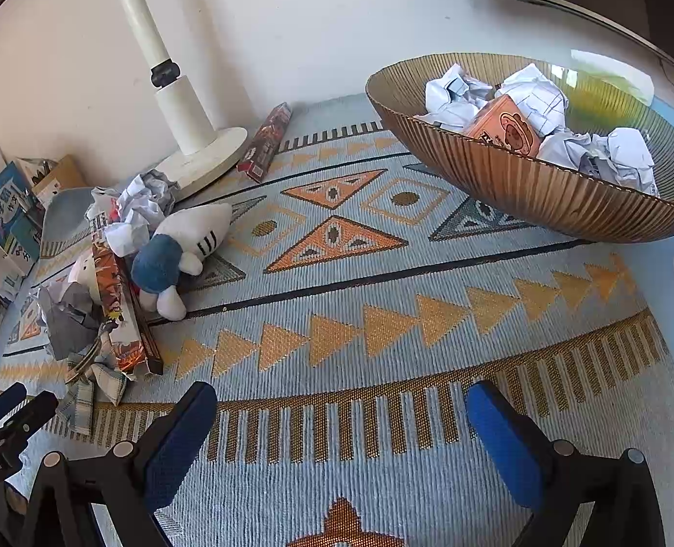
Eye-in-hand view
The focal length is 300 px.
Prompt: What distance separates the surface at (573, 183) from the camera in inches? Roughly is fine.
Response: approx. 3 in

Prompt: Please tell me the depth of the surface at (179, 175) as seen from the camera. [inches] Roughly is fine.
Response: approx. 11 in

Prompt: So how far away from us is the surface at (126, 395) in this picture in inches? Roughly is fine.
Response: approx. 6 in

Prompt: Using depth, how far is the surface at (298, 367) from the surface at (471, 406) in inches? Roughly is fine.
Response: approx. 3 in

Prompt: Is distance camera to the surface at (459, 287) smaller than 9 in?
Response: yes

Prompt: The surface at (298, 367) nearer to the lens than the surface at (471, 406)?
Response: no

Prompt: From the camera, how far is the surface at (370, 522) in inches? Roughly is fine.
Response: approx. 3 in

